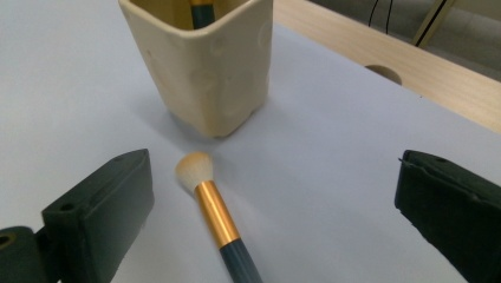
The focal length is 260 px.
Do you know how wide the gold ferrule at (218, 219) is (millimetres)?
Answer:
17 millimetres
